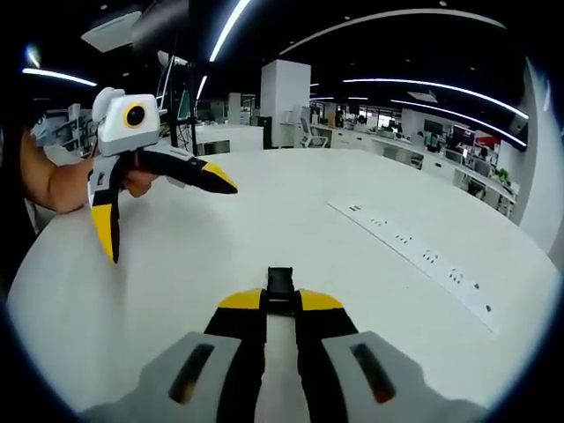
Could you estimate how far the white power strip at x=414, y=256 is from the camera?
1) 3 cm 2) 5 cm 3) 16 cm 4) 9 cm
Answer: 3
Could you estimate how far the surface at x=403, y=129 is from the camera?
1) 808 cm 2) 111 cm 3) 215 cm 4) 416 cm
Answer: 4
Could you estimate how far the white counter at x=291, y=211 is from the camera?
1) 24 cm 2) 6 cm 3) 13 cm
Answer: 1
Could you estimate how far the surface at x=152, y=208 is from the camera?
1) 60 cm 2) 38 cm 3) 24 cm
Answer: 3
